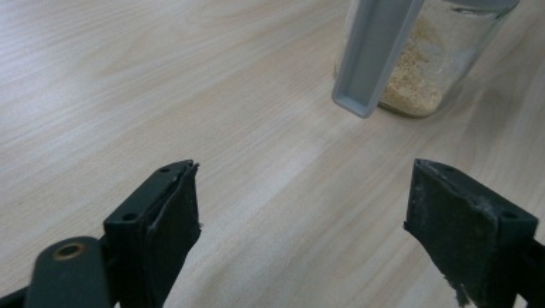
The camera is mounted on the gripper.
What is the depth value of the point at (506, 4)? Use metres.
The camera is 0.126 m from the point at (506, 4).
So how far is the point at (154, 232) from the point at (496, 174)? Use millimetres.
Roughly 171 mm.
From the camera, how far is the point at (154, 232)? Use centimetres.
Roughly 6.7 cm from the viewpoint.
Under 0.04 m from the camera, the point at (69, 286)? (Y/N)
N
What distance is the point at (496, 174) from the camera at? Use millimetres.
Its depth is about 159 mm.
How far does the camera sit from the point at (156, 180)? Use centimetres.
Roughly 8.2 cm from the viewpoint.
